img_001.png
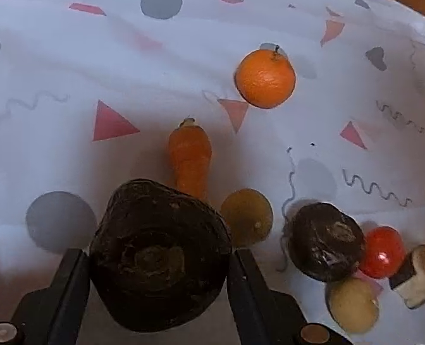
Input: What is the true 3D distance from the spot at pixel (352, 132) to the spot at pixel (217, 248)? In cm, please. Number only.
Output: 20.7
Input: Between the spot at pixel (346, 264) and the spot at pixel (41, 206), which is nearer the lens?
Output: spot at pixel (41, 206)
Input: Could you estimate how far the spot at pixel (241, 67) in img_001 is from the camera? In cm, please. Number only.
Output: 24.7
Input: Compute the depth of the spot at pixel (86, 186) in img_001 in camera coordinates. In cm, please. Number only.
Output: 17.1
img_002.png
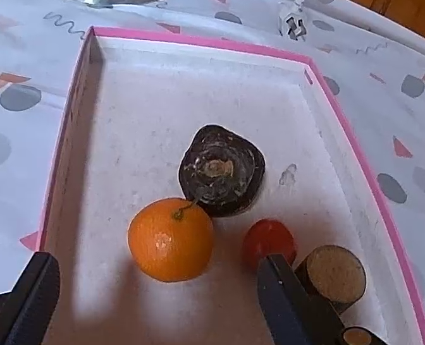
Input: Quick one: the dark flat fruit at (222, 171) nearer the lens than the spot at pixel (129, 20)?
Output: Yes
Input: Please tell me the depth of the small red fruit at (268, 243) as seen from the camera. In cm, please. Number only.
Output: 19.1
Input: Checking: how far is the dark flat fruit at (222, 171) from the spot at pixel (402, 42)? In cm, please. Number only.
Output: 43.3
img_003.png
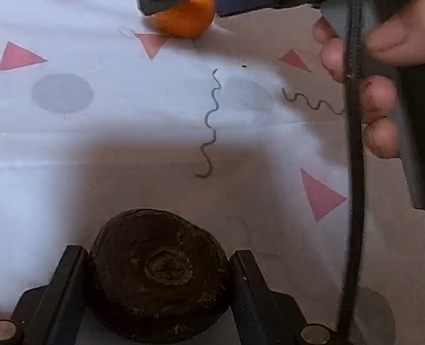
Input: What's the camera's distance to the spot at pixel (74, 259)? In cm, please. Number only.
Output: 10.5
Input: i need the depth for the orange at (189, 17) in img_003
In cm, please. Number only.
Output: 22.7
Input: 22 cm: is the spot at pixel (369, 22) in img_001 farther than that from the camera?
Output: Yes
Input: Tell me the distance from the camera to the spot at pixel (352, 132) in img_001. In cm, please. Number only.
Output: 28.8
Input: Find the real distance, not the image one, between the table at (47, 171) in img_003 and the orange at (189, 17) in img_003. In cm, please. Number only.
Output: 13.9
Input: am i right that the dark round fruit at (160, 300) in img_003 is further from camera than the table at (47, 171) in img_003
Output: No
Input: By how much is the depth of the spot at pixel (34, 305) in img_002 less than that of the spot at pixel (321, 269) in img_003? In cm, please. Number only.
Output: 6.9
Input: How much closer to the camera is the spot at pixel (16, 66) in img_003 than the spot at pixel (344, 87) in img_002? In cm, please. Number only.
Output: 18.3
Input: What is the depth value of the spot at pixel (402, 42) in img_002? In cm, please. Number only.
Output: 49.2
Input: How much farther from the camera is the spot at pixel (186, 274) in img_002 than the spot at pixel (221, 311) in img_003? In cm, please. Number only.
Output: 6.6
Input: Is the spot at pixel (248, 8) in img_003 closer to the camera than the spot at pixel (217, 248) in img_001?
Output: No
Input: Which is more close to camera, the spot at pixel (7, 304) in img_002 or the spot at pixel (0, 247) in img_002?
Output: spot at pixel (7, 304) in img_002
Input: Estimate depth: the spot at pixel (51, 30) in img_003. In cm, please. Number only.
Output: 20.3
